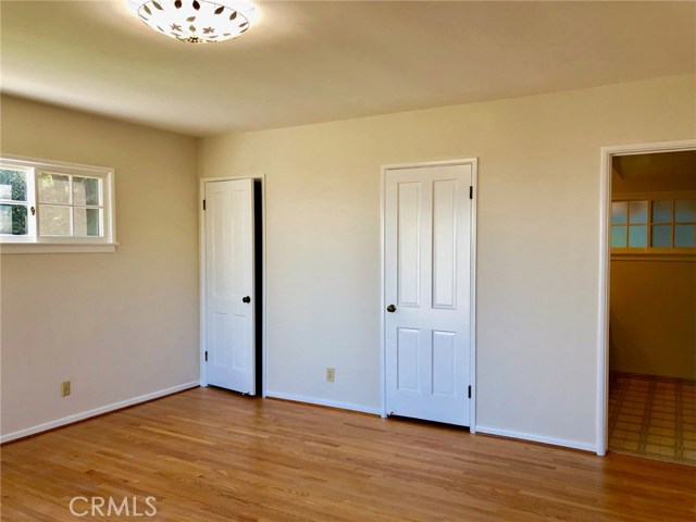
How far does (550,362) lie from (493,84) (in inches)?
74.4

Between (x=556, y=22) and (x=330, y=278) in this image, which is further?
(x=330, y=278)

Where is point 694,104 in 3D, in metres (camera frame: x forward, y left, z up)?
(3.04, -2.06, 0.93)

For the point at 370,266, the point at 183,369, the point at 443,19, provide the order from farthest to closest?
the point at 183,369, the point at 370,266, the point at 443,19

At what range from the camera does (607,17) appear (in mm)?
2277

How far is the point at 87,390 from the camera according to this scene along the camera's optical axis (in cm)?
408

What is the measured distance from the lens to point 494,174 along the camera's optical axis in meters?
3.64

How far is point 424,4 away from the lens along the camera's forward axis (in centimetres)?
215

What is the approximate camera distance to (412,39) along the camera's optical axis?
99.2 inches

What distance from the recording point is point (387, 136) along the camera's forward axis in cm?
403

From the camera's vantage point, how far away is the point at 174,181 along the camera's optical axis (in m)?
4.76

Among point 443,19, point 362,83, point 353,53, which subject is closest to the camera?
point 443,19

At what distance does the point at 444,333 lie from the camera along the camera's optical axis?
12.7 ft

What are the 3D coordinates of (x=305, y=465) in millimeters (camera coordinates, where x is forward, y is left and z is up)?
(3227, 270, -1289)

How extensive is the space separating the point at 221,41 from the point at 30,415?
3.01 m

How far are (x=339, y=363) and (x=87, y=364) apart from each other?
2015 millimetres

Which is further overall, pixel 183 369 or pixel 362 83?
pixel 183 369

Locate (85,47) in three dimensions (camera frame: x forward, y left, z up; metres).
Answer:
(2.60, 1.33, 1.08)

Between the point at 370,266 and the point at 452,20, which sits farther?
the point at 370,266

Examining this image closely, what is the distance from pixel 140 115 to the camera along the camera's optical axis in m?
4.04

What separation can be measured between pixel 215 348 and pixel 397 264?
2091 millimetres

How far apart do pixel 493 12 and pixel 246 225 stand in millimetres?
3014

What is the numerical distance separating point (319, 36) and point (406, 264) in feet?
6.44
